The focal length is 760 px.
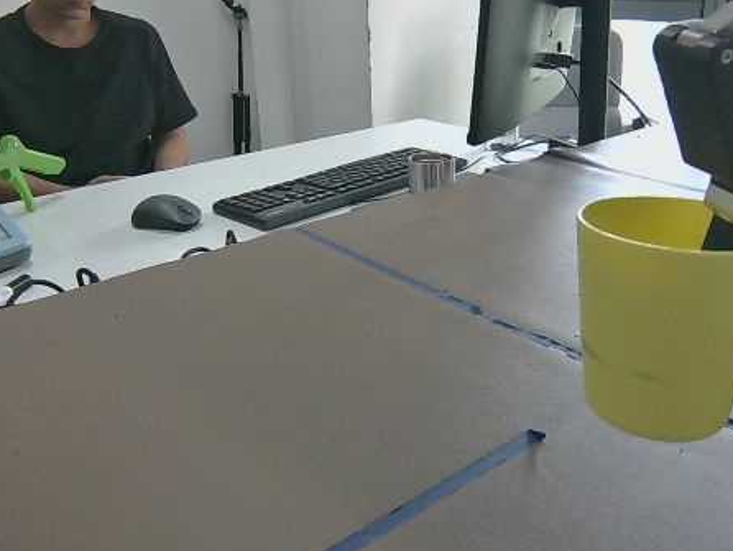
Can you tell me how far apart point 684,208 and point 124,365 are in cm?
38.1

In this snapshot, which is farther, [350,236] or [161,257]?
[161,257]

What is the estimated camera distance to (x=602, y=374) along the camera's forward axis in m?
0.33

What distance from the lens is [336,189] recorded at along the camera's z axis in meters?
1.18

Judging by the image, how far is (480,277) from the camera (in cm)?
65.1

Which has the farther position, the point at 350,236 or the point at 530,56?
the point at 530,56

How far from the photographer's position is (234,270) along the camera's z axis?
689mm

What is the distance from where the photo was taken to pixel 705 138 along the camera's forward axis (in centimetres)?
28.1

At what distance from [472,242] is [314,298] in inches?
7.24

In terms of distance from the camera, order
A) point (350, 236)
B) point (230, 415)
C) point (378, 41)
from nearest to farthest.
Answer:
point (230, 415) < point (350, 236) < point (378, 41)

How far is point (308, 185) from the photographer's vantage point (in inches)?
47.91

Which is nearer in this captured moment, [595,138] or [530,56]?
[530,56]

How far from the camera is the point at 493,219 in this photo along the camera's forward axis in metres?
0.79

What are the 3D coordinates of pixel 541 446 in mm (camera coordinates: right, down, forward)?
(98, 96, 427)

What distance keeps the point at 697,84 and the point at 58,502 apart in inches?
14.21

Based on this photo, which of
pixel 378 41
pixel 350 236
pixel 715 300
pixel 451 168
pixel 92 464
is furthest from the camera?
pixel 378 41

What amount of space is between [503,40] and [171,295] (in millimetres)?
546

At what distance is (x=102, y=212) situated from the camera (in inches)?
46.75

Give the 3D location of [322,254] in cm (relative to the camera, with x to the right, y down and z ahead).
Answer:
(-4.1, -2.0, 71.8)

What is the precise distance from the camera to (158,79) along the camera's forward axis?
1773mm

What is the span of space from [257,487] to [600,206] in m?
0.23

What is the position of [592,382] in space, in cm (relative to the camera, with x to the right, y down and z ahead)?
(10.1, 4.8, 34.1)

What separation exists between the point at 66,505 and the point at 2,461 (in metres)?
0.07
